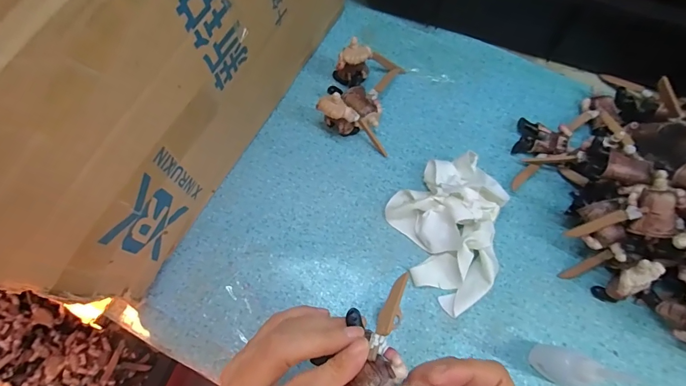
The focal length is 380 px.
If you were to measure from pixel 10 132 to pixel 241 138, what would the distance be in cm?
20.5

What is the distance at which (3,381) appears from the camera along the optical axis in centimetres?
54.6

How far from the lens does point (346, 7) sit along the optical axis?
43.0 cm

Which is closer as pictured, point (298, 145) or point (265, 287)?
point (265, 287)

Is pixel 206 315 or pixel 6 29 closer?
pixel 6 29

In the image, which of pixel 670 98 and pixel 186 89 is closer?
pixel 186 89

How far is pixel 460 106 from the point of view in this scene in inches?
15.22

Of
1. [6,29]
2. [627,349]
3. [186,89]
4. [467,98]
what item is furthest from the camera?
[467,98]

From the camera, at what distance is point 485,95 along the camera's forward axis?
0.39 m

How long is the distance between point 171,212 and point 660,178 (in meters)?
0.37

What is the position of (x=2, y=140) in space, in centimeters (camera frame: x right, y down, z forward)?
(-13.6, -2.1, 15.0)

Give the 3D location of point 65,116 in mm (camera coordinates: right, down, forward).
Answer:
(-126, -35, 171)

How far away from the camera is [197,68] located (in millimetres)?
240

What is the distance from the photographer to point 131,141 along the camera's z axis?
21.7cm

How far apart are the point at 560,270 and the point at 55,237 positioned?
370mm

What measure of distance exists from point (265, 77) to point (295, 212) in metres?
0.12

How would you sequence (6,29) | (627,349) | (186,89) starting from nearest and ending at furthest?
(6,29) → (186,89) → (627,349)

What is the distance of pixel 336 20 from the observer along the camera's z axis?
16.67 inches

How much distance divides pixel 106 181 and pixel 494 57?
380mm

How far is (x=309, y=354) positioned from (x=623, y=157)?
0.30 metres

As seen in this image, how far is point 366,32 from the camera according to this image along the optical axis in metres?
0.42

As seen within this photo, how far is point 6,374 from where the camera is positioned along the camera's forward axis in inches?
21.58

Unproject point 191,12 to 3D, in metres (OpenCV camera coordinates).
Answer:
(-0.086, -0.102, 0.212)
